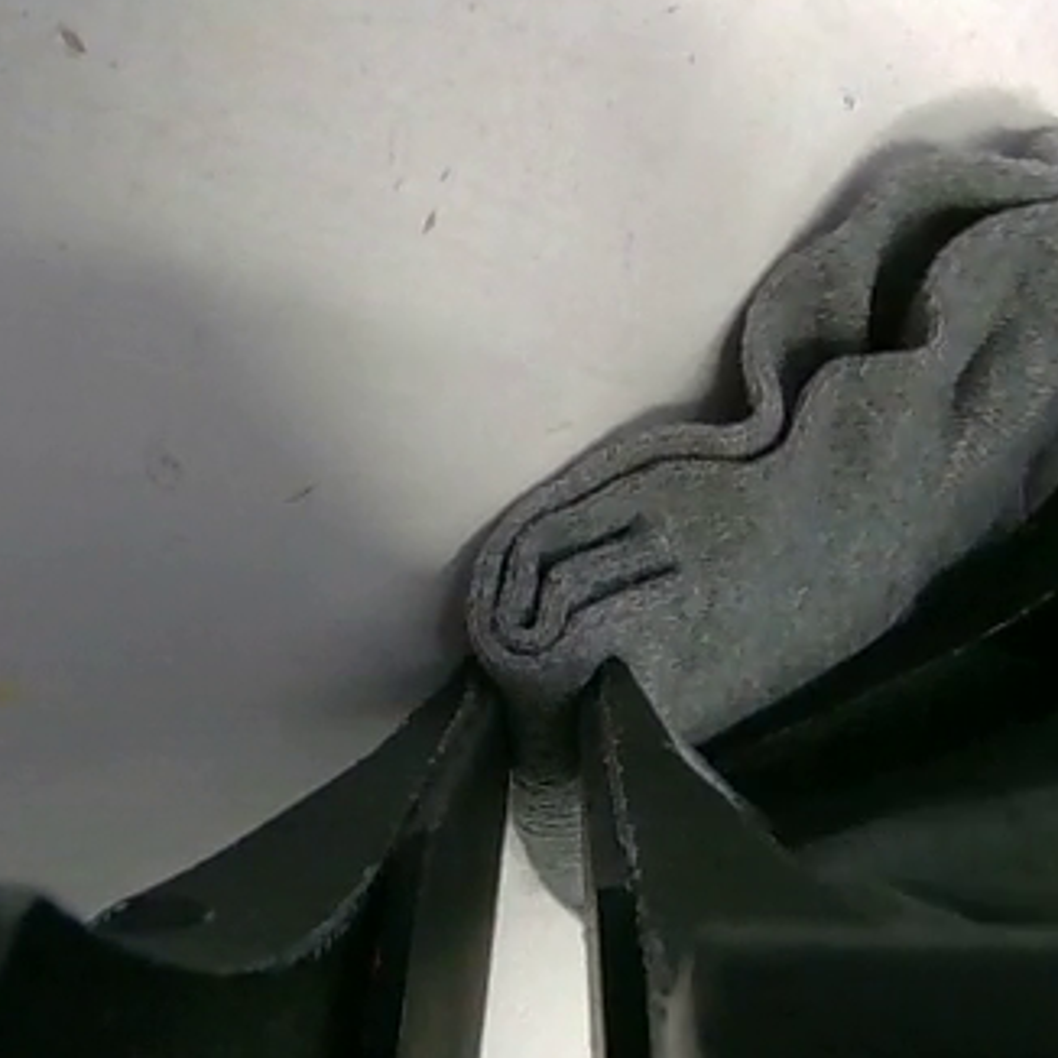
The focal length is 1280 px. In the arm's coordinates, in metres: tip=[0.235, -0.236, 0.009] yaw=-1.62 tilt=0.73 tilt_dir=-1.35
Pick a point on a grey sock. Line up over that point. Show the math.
Grey sock: pixel (975, 309)
Spot straight below the gripper: (535, 678)
Offset right in the image ≈ 0.067 m
Offset up in the image ≈ 0.027 m
Image right, in the arm's axes = (cos(yaw), sin(yaw)) = (cos(-1.62), sin(-1.62)) = (-0.049, -0.999)
Image up, in the arm's axes = (-sin(yaw), cos(yaw)) = (0.999, -0.049)
Move = offset right × image right + offset up × image up = 0.067 × (-0.049, -0.999) + 0.027 × (0.999, -0.049) = (0.024, -0.068) m
Goal = tip + move = (0.235, -0.236) + (0.024, -0.068) = (0.259, -0.304) m
Length of the move = √(0.024² + (-0.068)²) = 0.072 m
Lined up before the move (within 0.02 m)? 0.072 ≥ 0.02, so no
